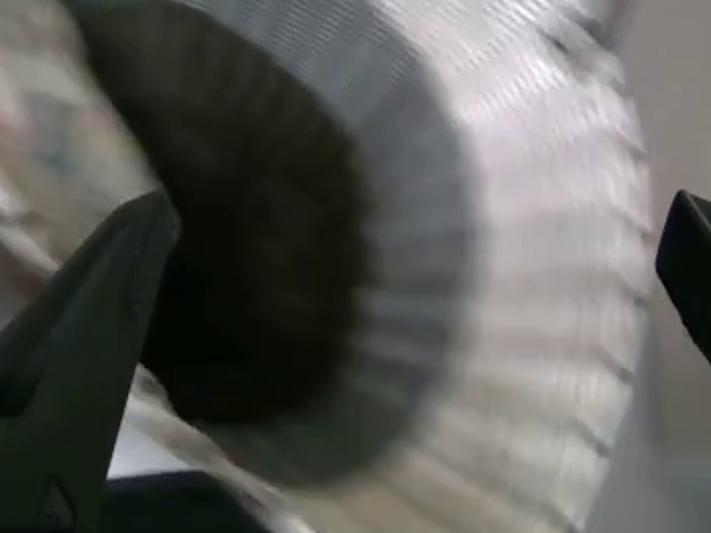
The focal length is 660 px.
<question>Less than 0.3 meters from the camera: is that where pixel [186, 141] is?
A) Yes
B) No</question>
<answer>B) No</answer>
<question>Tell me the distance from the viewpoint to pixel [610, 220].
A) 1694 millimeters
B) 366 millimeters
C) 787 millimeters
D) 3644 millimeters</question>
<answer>B) 366 millimeters</answer>
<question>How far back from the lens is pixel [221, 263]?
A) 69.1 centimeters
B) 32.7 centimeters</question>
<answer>A) 69.1 centimeters</answer>
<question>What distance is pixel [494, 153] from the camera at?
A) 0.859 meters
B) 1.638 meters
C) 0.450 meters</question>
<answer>C) 0.450 meters</answer>
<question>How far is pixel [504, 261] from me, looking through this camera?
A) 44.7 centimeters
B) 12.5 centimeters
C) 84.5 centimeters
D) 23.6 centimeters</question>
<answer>A) 44.7 centimeters</answer>
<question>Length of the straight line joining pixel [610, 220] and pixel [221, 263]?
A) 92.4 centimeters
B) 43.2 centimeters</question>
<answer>B) 43.2 centimeters</answer>
